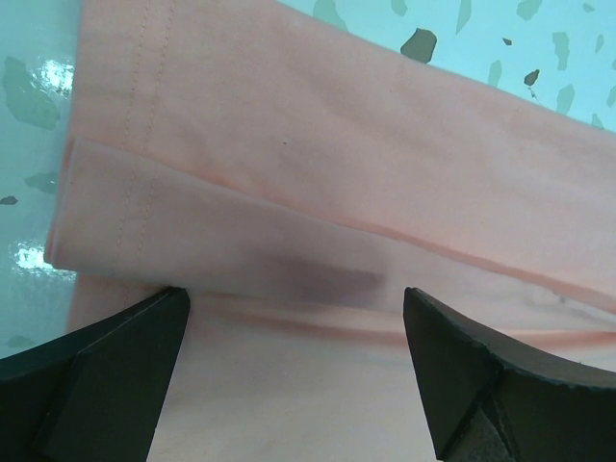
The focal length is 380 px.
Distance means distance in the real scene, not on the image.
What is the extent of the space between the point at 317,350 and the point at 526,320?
0.127m

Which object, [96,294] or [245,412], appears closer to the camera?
[96,294]

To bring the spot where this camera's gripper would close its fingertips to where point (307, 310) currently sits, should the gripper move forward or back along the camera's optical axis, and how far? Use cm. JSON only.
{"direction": "forward", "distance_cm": 2.1}

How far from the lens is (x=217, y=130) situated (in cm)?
14.3

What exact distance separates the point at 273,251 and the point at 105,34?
0.319 ft

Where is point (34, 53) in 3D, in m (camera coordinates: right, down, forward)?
(-0.090, -0.058, 0.120)

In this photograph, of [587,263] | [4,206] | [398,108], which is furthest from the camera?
[587,263]

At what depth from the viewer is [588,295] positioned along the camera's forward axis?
0.768ft

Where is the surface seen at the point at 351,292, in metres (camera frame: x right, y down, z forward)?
(0.017, 0.027, 0.173)

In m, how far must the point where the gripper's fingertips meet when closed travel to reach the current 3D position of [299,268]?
0.017

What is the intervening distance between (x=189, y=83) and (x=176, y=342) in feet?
0.312

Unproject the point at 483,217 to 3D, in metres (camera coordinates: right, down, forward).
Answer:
(0.088, -0.009, 0.195)

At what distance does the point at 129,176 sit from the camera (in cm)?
13.4

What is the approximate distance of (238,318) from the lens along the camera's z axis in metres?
0.160

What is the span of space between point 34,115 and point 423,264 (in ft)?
0.549

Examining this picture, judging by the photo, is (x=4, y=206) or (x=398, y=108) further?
(x=398, y=108)

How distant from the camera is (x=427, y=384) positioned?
0.389ft

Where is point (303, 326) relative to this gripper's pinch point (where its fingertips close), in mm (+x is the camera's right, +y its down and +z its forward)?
(3, 18, 22)

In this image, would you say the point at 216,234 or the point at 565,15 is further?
the point at 565,15

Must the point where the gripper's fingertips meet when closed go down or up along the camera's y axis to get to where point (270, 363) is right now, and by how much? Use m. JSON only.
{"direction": "down", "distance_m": 0.035}

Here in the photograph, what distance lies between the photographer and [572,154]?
20.6 cm

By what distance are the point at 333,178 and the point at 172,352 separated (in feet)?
0.307

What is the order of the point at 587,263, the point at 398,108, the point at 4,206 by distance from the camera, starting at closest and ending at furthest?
the point at 4,206 → the point at 398,108 → the point at 587,263

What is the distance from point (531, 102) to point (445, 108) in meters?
0.053

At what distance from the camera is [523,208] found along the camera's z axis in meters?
0.203

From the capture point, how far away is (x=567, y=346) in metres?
0.233

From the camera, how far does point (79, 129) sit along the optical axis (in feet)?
0.418
